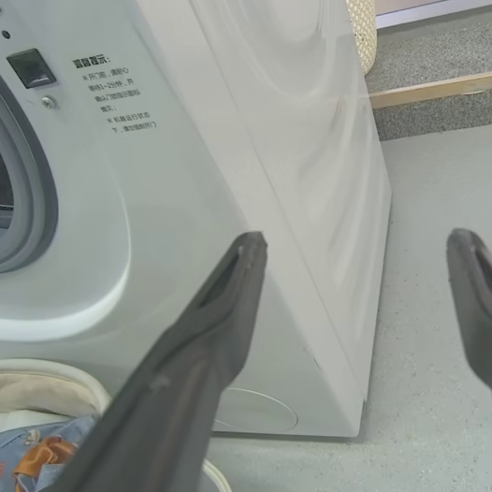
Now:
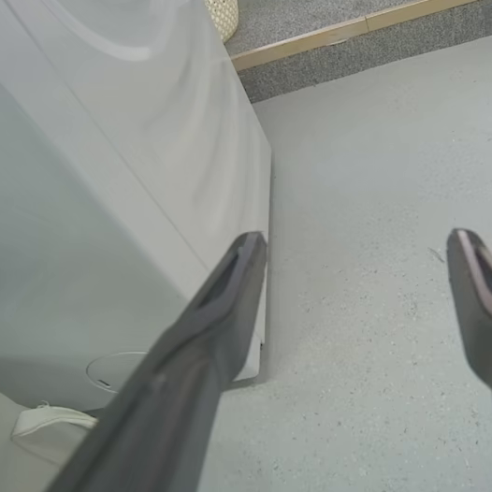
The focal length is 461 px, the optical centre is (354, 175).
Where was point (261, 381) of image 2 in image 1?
[358, 441]
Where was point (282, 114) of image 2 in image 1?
[407, 158]
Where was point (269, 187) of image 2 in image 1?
[386, 232]
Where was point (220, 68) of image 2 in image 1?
[361, 110]
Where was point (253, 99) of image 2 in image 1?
[381, 139]
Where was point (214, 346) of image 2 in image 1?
on the gripper
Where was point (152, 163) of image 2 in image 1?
[302, 209]
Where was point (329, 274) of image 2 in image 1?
[441, 339]
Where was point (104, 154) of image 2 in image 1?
[267, 201]
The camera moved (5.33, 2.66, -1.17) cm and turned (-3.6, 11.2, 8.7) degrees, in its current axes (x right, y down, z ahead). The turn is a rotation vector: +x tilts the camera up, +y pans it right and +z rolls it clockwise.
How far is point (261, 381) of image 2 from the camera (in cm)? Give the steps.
In image 1: (358, 441)
Lens distortion: small
Corrected for the turn = (358, 441) rotated by (3.6, -11.2, -8.7) degrees = (306, 409)
Disparity in x = 306 − 261 = 45 px
Pixels from centre = 306 − 354 = -48 px
Depth = (focal length × move right − pixels from centre × move ahead) / disparity = (461 × 5.33 − (-48) × (-1.17)) / 45 = (2457.13 − 56.16) / 45 = 2400.97 / 45 = 53.4 cm
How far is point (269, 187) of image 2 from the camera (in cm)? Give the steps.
In image 1: (386, 232)
Lens distortion: small
Corrected for the turn = (386, 232) rotated by (3.6, -11.2, -8.7) degrees = (302, 204)
Disparity in x = 302 − 269 = 33 px
Pixels from centre = 302 − 354 = -52 px
Depth = (focal length × move right − pixels from centre × move ahead) / disparity = (461 × 5.33 − (-52) × (-1.17)) / 33 = (2457.13 − 60.84) / 33 = 2396.29 / 33 = 72.6 cm
